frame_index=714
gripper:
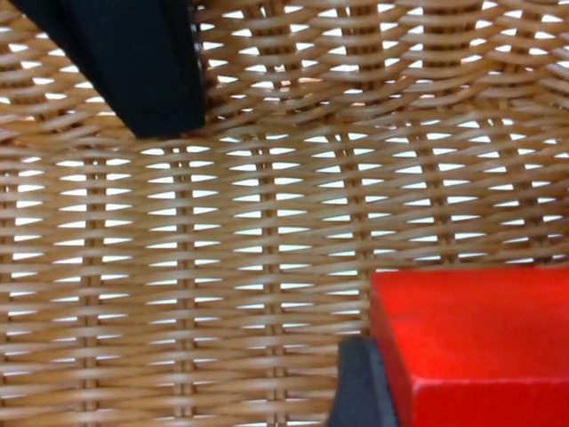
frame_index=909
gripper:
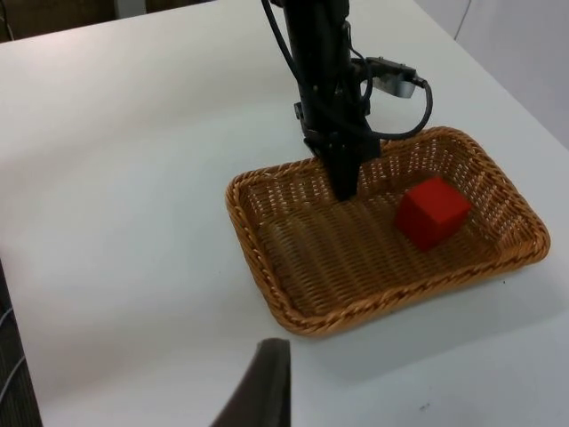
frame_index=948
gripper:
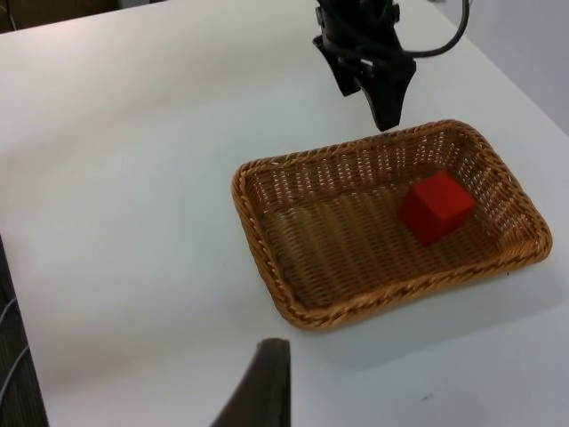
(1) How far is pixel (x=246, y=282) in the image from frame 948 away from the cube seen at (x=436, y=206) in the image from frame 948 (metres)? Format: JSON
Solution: {"result_m": 0.207}
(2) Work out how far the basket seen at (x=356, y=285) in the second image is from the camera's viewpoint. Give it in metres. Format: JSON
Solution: {"result_m": 0.566}
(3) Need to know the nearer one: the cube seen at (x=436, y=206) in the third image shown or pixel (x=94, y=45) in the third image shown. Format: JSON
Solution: {"result": "cube seen at (x=436, y=206) in the third image shown"}
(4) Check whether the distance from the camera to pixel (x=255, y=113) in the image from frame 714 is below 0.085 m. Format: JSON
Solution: {"result": false}
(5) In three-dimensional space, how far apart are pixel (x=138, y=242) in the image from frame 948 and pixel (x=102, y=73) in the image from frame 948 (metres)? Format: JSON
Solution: {"result_m": 0.267}
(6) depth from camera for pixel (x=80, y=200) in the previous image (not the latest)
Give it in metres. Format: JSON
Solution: {"result_m": 0.596}
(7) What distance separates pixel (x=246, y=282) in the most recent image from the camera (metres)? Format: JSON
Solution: {"result_m": 0.553}
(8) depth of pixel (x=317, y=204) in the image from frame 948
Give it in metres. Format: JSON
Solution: {"result_m": 0.602}
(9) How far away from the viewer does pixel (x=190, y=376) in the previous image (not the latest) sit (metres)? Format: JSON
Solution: {"result_m": 0.495}
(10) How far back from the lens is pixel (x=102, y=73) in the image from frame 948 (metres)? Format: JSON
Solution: {"result_m": 0.703}
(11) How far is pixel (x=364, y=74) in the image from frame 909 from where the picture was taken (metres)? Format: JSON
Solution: {"result_m": 0.501}
